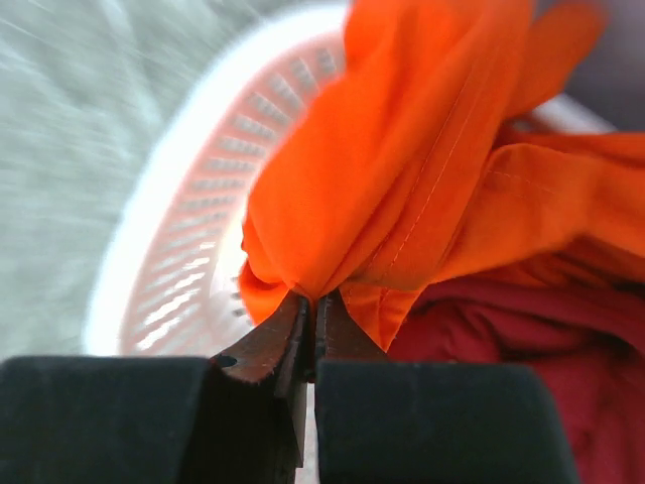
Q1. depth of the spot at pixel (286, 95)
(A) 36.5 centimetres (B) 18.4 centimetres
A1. B

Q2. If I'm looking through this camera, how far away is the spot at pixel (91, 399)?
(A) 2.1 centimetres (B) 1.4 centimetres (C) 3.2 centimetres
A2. C

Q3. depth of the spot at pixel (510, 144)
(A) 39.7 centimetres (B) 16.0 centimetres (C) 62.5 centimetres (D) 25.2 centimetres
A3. B

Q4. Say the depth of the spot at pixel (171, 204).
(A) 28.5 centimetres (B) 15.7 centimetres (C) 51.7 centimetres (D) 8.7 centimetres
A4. B

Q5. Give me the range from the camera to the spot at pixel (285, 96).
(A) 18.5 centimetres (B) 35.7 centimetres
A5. A

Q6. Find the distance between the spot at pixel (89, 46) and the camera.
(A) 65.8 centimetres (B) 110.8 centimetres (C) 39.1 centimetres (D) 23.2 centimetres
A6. D

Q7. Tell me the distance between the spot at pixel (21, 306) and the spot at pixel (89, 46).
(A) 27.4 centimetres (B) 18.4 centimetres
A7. B

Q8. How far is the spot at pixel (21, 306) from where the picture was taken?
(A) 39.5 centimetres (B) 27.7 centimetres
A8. B

